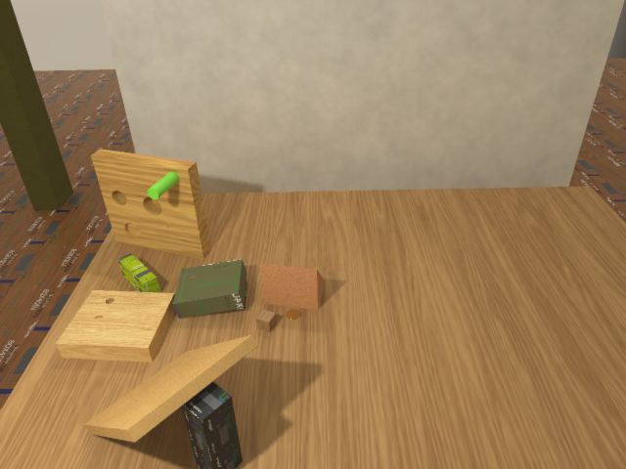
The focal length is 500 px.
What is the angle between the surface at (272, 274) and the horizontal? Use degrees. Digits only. 90
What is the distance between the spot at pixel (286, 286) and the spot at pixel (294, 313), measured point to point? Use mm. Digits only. 50
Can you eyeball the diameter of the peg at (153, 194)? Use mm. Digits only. 22
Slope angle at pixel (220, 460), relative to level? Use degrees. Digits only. 90
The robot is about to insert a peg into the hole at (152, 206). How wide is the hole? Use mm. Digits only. 42
